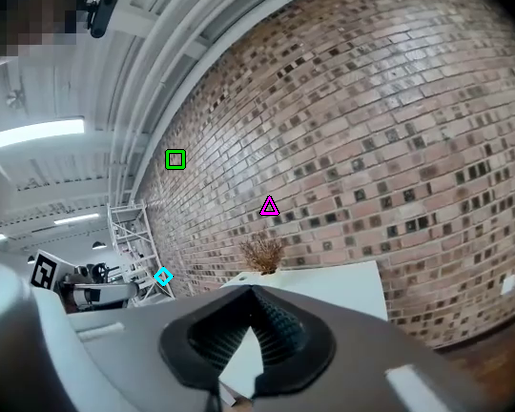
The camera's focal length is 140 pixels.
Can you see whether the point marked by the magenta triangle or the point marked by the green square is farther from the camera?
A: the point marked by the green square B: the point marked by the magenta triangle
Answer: A
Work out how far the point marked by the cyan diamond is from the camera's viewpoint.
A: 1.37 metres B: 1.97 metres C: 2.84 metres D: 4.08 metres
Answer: B
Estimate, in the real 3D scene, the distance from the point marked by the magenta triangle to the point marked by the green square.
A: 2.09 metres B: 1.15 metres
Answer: B
